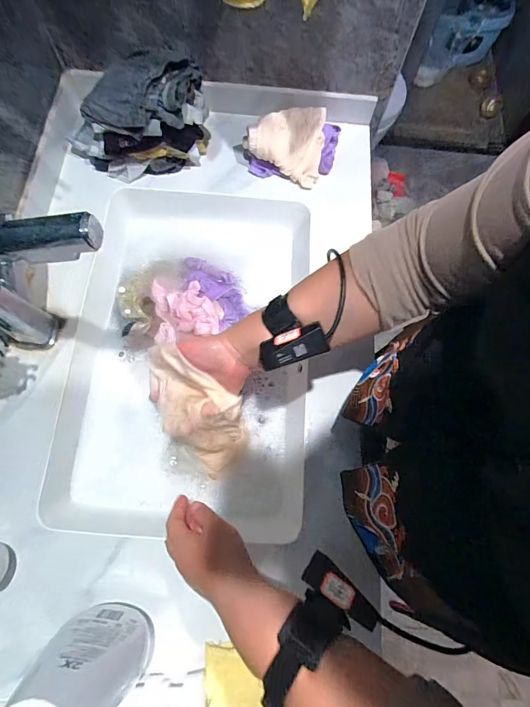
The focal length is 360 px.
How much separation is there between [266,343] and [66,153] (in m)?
0.535

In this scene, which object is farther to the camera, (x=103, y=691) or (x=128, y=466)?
(x=128, y=466)

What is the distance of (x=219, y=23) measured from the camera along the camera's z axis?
21.45 inches

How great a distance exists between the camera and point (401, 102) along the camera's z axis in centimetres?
121.0

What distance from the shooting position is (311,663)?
0.274 meters

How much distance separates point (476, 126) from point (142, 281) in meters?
1.935

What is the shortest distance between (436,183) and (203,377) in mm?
1690

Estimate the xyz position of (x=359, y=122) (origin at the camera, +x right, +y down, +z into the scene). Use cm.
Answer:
(17.6, -43.0, 67.6)

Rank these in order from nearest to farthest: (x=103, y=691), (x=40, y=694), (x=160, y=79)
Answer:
1. (x=40, y=694)
2. (x=103, y=691)
3. (x=160, y=79)

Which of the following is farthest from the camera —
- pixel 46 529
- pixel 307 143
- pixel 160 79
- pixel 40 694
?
pixel 307 143

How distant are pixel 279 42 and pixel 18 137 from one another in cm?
41.8

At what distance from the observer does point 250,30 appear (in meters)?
0.549

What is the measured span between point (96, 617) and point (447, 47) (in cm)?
236.1

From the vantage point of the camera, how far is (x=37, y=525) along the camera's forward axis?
0.457 metres

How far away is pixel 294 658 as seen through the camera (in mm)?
279

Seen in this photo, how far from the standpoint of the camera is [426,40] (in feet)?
5.034

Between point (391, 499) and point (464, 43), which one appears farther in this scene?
point (464, 43)

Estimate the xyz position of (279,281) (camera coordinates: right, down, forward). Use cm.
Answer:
(3.1, -14.9, 74.8)

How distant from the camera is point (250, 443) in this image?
55.0 centimetres

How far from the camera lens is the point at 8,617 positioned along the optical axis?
1.412 feet

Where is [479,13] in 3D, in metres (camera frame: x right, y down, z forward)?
(1.004, -1.591, 1.699)

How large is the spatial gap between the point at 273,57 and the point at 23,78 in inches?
14.81

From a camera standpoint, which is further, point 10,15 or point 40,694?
point 10,15
